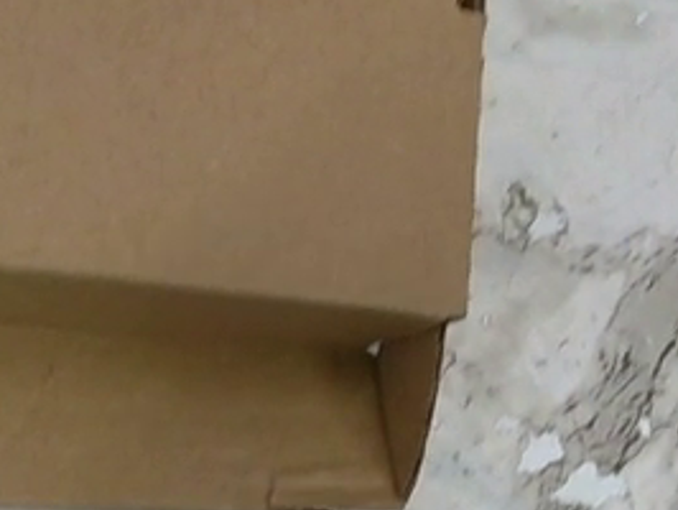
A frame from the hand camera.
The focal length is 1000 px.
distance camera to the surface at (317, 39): 12.8 cm
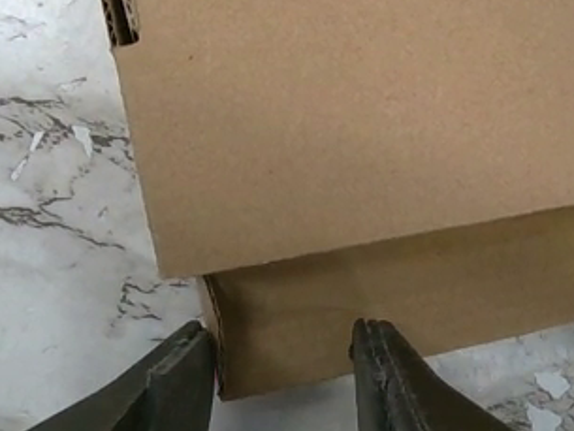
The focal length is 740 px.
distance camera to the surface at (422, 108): 12.9 cm
